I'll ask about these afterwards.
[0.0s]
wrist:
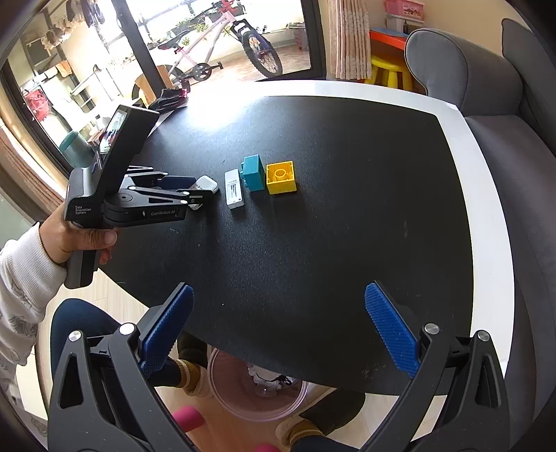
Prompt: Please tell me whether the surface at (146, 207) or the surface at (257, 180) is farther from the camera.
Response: surface at (257, 180)

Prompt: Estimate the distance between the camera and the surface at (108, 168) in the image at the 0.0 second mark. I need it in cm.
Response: 12.8

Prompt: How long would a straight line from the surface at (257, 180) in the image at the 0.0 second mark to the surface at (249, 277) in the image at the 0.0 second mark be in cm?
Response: 11.1

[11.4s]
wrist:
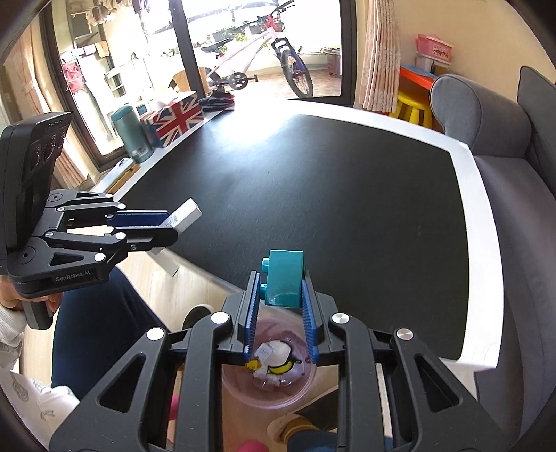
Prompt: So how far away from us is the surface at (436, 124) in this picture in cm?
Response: 110.1

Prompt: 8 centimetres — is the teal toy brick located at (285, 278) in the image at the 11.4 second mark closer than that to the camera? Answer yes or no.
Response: no

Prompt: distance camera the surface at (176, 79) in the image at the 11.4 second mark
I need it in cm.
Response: 124.8

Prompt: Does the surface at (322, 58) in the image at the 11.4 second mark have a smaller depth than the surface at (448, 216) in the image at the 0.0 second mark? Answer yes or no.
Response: no

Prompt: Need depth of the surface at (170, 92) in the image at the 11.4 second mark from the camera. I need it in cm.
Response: 47.3

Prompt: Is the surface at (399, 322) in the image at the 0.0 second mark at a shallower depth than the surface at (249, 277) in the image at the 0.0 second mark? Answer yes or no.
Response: yes

